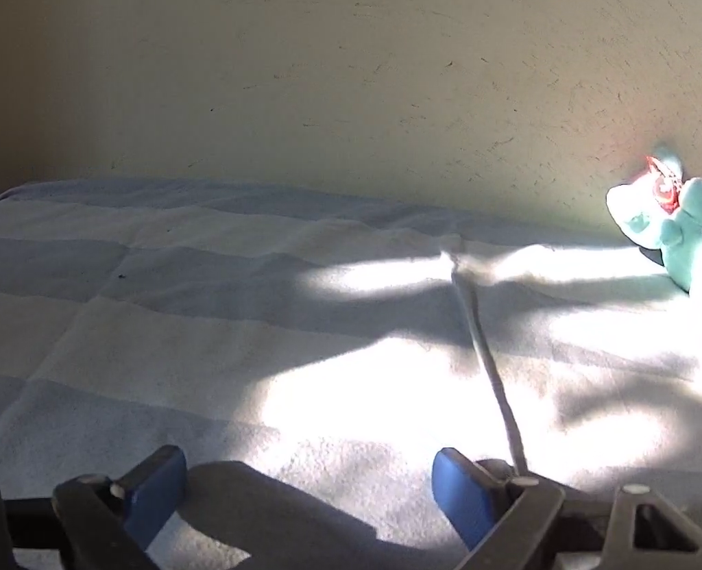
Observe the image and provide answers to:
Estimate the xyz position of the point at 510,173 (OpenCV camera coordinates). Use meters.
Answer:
(0.116, -0.082, 0.356)

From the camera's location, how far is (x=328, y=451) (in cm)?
16.4

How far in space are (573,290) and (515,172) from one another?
0.118 metres

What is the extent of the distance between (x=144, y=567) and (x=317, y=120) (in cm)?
32.7

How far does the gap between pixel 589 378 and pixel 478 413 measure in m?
0.062

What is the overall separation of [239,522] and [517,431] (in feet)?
0.341

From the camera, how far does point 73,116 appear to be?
1.151 ft

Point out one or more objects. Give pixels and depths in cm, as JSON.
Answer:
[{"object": "cream wall", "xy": [319, 66], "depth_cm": 32.8}, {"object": "teal plush toy", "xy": [696, 237], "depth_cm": 27.3}, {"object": "striped bed sheet", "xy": [182, 333], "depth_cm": 21.2}]

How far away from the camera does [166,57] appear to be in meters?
0.327

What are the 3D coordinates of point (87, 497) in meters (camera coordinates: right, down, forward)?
(-0.050, 0.040, 0.081)

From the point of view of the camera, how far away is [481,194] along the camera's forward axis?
14.45 inches

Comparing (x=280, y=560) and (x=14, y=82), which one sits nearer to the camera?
(x=280, y=560)

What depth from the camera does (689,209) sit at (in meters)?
0.275

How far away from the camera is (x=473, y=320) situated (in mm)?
234

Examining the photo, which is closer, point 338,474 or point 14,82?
point 338,474

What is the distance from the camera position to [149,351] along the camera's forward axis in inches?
7.88

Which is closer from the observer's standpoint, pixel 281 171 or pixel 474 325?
pixel 474 325

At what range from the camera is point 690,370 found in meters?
0.216
